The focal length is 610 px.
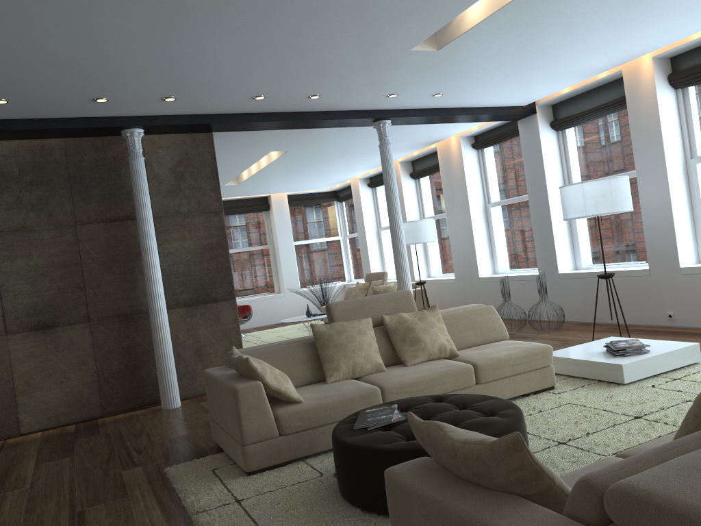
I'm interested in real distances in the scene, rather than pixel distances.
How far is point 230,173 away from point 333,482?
7710mm

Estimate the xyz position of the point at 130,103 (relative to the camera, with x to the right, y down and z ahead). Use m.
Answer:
(-2.06, -1.49, 5.69)

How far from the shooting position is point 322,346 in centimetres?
456

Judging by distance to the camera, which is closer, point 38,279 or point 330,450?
point 330,450

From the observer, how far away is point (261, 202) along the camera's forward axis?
1437cm

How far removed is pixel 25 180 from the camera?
19.9 feet

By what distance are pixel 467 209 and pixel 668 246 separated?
3678mm

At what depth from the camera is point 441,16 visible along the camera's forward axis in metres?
4.59

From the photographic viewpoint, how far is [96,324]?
6259 mm

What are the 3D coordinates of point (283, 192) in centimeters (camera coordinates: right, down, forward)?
(-156, -163, 1408)

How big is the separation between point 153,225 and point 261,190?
688 centimetres

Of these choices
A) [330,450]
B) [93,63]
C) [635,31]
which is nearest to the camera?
[330,450]

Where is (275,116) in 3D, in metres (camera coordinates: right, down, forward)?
(-0.83, -1.63, 6.74)

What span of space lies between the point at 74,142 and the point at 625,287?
6467 millimetres

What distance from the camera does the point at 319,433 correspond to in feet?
13.0

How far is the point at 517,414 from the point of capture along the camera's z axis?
3.16 m

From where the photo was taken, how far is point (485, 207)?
33.1 feet

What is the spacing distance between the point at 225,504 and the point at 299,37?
3.32 m

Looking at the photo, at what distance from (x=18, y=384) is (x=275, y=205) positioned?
347 inches

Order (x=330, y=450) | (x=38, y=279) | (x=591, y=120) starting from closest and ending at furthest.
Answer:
(x=330, y=450) → (x=38, y=279) → (x=591, y=120)

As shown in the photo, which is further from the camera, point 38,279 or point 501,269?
point 501,269

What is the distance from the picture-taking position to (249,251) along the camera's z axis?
46.8ft
